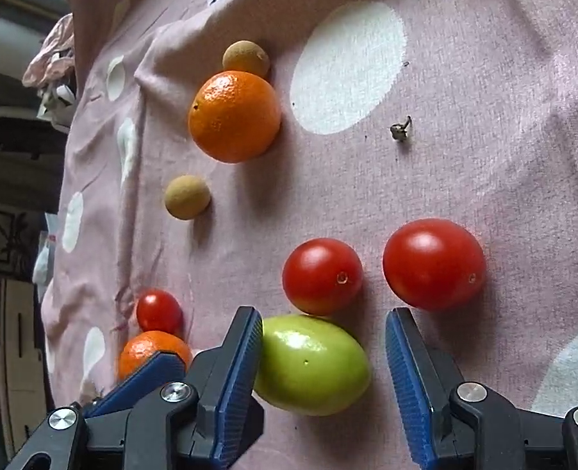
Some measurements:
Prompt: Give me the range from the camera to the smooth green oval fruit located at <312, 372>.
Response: 4.6 inches

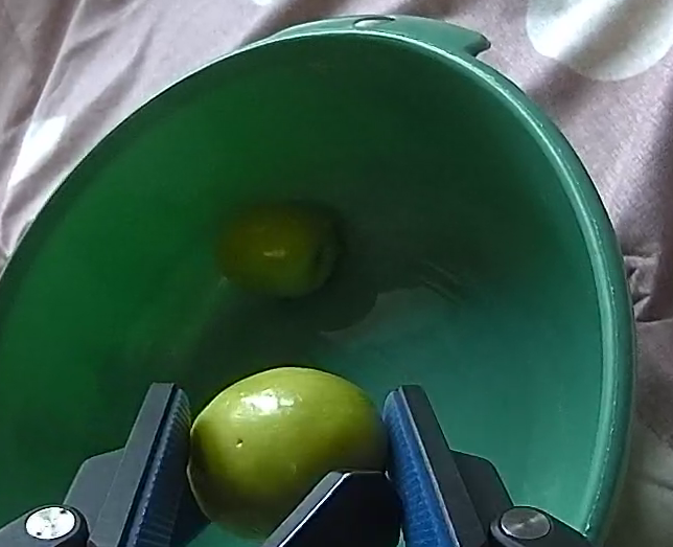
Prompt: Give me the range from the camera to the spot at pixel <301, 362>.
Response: 8.8 inches

